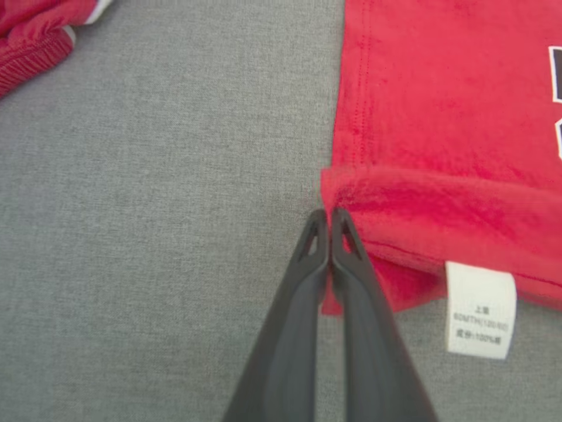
Question: Depth reading at the white care tag at 480,286?
a. 8 inches
b. 4 inches
Answer: b.

Question: Tell me the width of the white care tag at 480,286 in the real world. [inches]
Answer: 1 inch.

Question: How far back from the lens is the garment at 511,169 in inches?
Answer: 7 inches.

